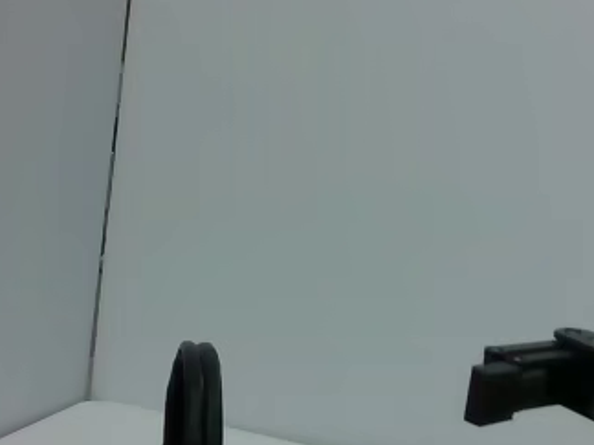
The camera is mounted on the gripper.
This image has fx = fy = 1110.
Query: Work out how far point <257, 383> is from the camera's viewpoint. Report lengths in mm. Answer in JSON.
Result: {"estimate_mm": 867}
Query: Tell me the distance between point <420, 182> and point <164, 57>. Report lengths in mm. Answer in JSON.
Result: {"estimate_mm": 222}
Query: What's the distance from my viewpoint to point <292, 433>? Report lengths in mm. Answer in JSON.
Result: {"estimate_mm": 861}
Query: How far off is point <164, 57> from whoever took this picture? Report lengths in mm. Answer in JSON.
Result: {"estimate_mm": 870}
Query: Need depth of point <178, 202> from the camera. Report lengths in mm. Answer in JSON.
Result: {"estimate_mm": 876}
Query: how far point <292, 433> from point <257, 383>
Report lengths in mm. Answer in JSON.
Result: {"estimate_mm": 46}
Query: distance from camera to point <420, 182>? Report lengths in mm. Answer in JSON.
Result: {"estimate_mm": 823}
Query: From the camera, how far is point <55, 418>? Report lengths in mm. Answer in JSON.
Result: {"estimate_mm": 836}
